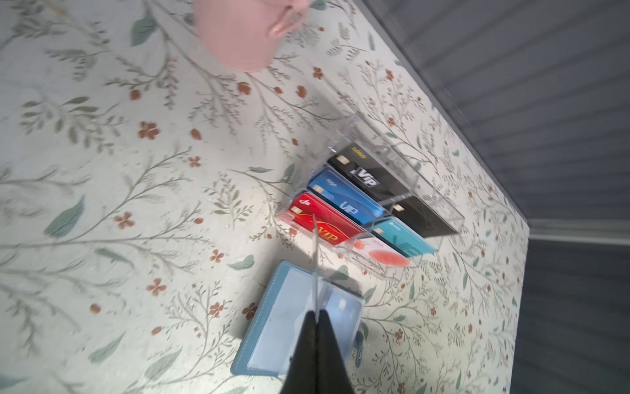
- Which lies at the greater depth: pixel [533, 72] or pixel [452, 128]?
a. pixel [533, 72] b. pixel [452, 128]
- b
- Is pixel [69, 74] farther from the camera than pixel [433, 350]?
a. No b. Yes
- a
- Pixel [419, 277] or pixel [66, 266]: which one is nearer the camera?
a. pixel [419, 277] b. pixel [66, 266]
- b
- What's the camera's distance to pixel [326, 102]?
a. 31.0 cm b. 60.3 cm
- a
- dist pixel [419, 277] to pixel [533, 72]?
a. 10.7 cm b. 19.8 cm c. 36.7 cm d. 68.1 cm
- c
